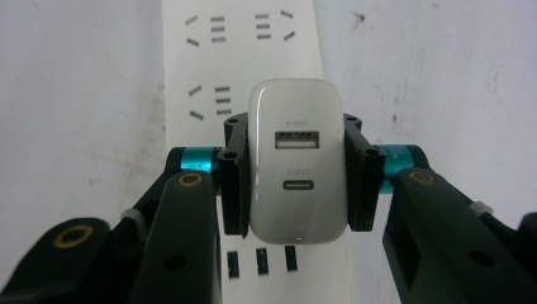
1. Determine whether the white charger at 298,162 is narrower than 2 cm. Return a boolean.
false
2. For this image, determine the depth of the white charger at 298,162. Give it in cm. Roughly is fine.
~10 cm
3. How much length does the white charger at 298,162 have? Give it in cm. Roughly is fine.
~6 cm
